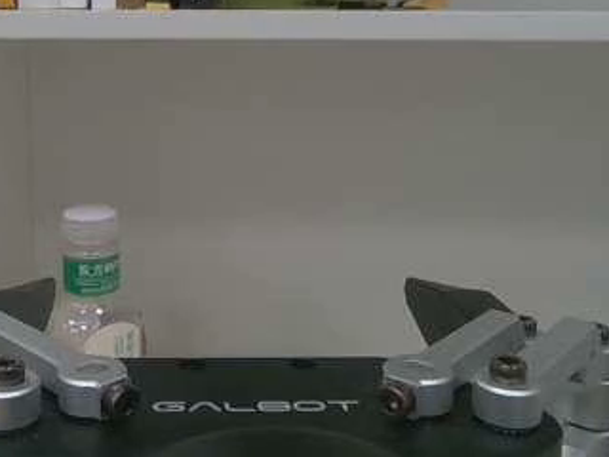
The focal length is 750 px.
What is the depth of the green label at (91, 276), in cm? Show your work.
Actual size ≈ 3.8 cm
Edges: (65, 277), (119, 275)
Apparent size = √((119 − 65)² + (277 − 275)²) = 54 px
Depth = focal length × actual size / apparent size = 750 × 3.8 / 54 = 52.8 cm
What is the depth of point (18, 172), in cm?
69.9
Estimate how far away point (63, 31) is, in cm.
48.0
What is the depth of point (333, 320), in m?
0.752
